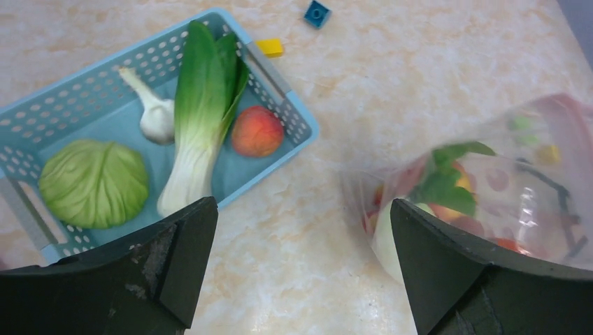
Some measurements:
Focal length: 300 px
Looking at the gripper, is the light blue basket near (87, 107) off to its left or its right?
(A) right
(B) left
Answer: B
Are the gripper and the blue block aligned to within 1 in?
(A) No
(B) Yes
Answer: A
24 in forward along the gripper axis — would that still leave it short of the blue block?
(A) No
(B) Yes
Answer: A
Left or right: which way must the jaws travel to line up with the red-yellow fruit near (258, 132)?
(A) right
(B) left
Answer: B
fingertips to the light blue basket, forward component along the gripper's axis only?
(A) 11.7 in
(B) 8.2 in
Answer: B
